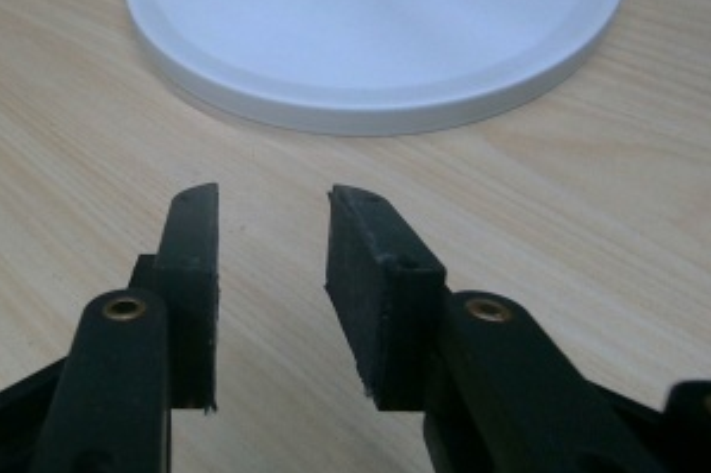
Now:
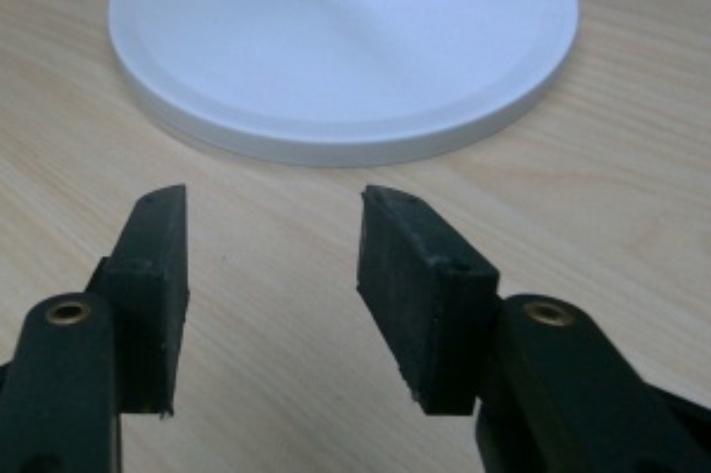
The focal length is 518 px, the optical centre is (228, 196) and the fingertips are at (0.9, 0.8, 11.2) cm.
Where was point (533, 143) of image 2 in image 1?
[573, 111]
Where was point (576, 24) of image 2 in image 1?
out of view
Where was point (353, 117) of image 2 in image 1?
[378, 84]
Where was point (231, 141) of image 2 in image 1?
[251, 109]
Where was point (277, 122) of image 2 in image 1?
[298, 89]
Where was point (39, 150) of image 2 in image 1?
[54, 118]
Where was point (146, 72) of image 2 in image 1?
[163, 39]
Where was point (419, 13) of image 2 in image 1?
out of view
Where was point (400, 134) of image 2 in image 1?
[429, 101]
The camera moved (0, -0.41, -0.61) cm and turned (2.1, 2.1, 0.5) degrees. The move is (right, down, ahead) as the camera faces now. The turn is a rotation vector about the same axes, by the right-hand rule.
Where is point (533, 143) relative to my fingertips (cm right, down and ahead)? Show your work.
In image 1: (573, 111)
Lens distortion: small
Without the rotation = (573, 111) rotated by (-2.1, -2.1, -0.5) degrees = (544, 129)
Parallax in y = 129 − 143 = -14 px
Pixels from centre = 129 − 196 = -67 px
Depth = (focal length × move down − pixels from centre × move ahead) / parallax = (518 × (-0.41) − (-67) × (-0.61)) / (-14) = (-212.38 − 40.87) / (-14) = -253.25 / (-14) = 18.1 cm
Right of the camera ≈ 10.8 cm
Down from the camera ≈ -1.9 cm
Offset = (right, down, depth) − fingertips = (10.8, -1.9, 18.1) − (0.9, 0.8, 11.2) = (9.9, -2.7, 6.9) cm
If I closed now, would that point be between the fingertips? no
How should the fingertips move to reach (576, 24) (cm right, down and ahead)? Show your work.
In image 1: out of view, so can't triangulate
Depth ≈ 20.5 cm
Right of the camera ≈ 14.0 cm
Down from the camera ≈ -6.9 cm
Offset = (right, down, depth) − fingertips = (14.0, -6.9, 20.5) − (0.9, 0.8, 11.2) = (13.1, -7.7, 9.3) cm
If I closed now, would that point be between the fingertips? no
